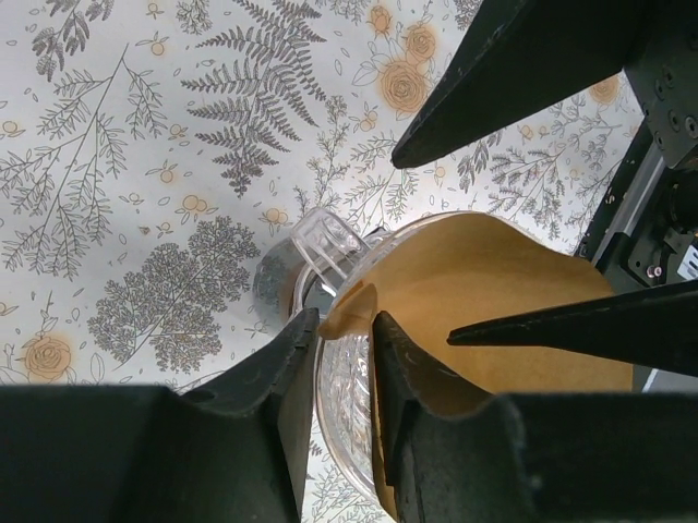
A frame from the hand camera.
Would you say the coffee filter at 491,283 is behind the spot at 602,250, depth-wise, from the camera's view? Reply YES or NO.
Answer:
NO
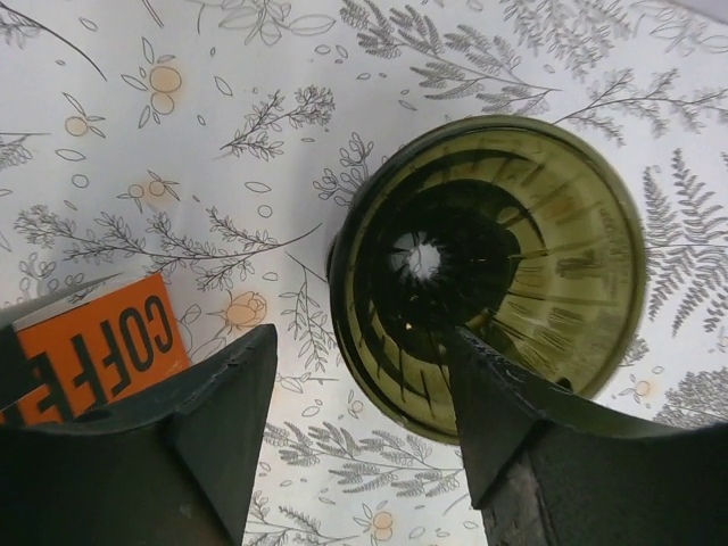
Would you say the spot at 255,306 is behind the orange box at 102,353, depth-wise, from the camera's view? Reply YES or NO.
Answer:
YES
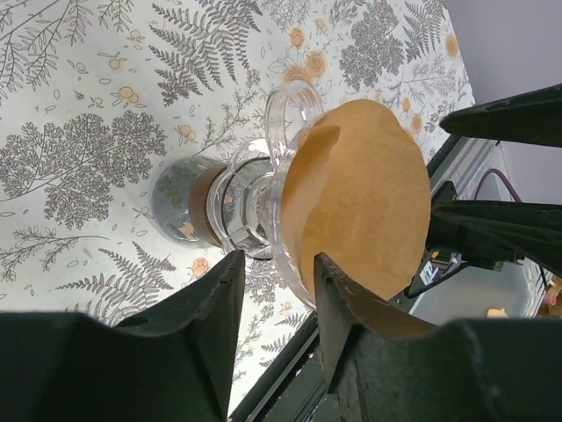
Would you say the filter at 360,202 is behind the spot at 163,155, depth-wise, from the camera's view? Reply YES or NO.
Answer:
NO
